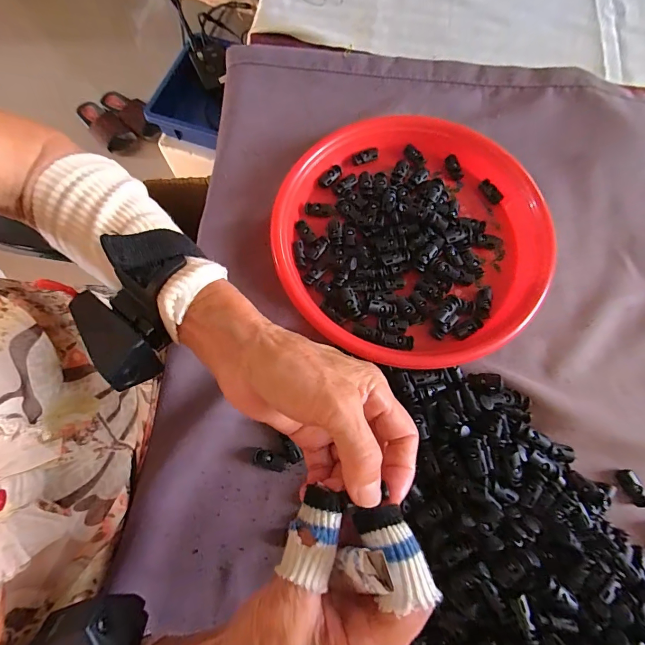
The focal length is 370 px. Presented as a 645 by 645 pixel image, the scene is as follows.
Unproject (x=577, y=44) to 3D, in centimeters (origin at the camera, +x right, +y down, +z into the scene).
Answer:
(30.7, -33.5, 44.2)

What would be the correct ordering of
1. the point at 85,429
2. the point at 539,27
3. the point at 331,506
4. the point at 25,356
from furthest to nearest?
the point at 539,27
the point at 85,429
the point at 25,356
the point at 331,506

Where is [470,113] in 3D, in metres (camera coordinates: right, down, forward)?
(0.162, -0.228, 0.400)

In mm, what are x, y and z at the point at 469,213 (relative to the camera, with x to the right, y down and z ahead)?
(149, -111, 373)

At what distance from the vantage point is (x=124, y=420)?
0.293m

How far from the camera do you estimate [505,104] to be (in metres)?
0.405

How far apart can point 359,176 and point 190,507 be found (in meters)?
0.344

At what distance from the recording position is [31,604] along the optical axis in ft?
0.761

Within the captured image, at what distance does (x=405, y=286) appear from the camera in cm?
34.3

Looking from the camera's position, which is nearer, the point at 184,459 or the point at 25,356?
the point at 25,356

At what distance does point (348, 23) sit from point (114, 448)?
20.98 inches

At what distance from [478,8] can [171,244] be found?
50.6 centimetres

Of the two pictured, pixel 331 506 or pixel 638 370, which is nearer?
pixel 331 506

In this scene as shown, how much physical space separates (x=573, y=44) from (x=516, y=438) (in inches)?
18.69

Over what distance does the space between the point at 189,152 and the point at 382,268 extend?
2.173 ft

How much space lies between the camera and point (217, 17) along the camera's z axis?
81.4 cm

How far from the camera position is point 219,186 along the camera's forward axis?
0.384 meters

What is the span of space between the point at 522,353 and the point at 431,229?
13.9 centimetres

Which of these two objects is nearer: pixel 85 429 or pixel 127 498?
pixel 85 429

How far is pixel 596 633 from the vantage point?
0.781 ft

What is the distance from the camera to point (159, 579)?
0.914 feet

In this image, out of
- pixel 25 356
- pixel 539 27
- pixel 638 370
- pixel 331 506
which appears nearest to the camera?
pixel 331 506

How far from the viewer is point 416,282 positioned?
0.342 m
